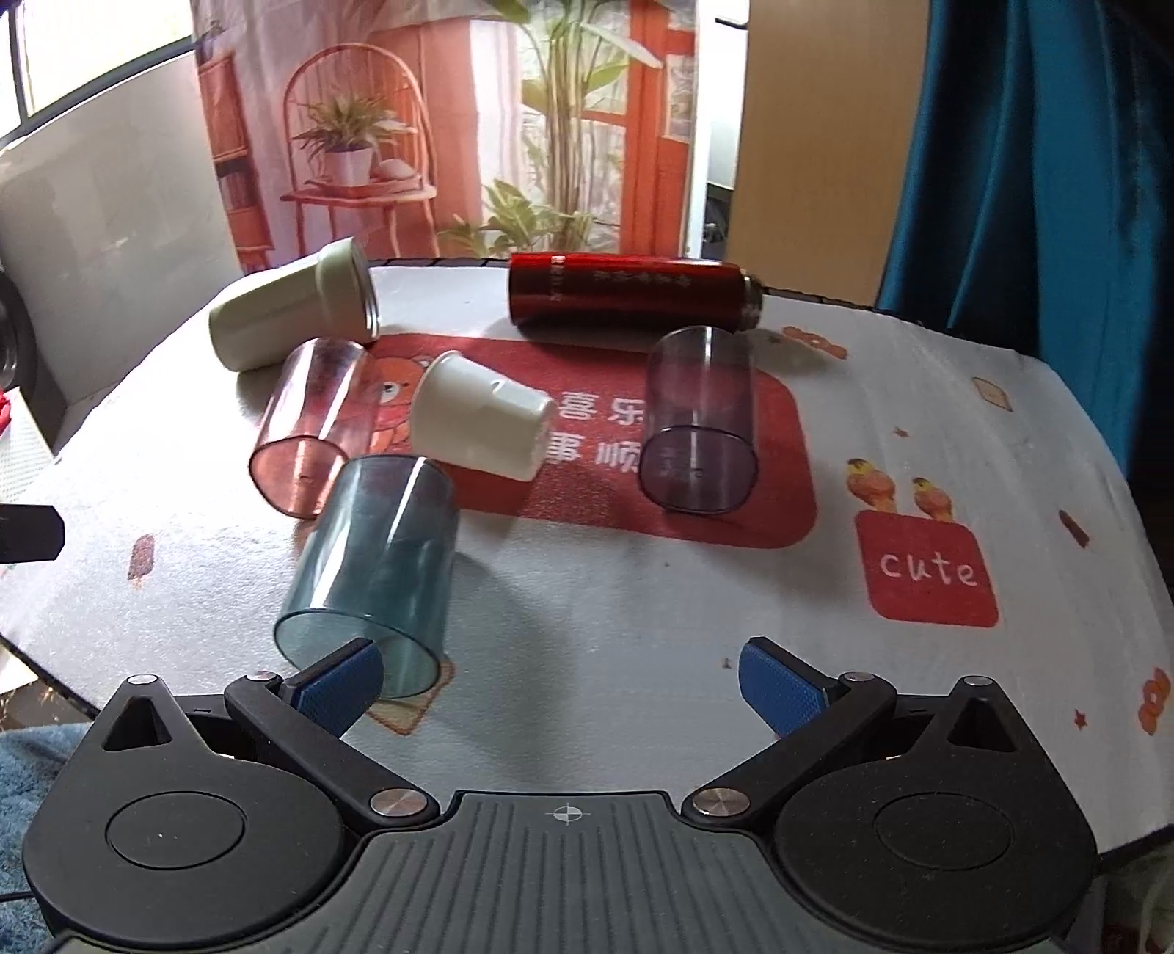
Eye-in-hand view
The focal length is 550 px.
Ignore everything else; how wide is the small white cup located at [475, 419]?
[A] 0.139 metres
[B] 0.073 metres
B
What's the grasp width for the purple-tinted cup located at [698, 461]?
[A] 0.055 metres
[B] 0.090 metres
A
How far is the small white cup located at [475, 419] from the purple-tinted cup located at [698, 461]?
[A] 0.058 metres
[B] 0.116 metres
B
